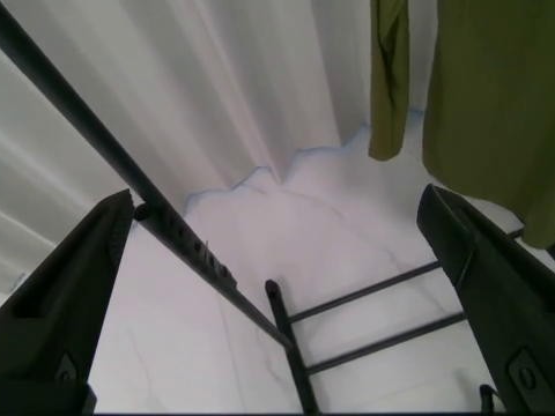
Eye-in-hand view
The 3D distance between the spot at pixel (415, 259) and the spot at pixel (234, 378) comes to 616 millimeters.
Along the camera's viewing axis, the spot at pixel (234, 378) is 1040 millimeters out.
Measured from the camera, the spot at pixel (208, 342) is 1108 millimeters away.
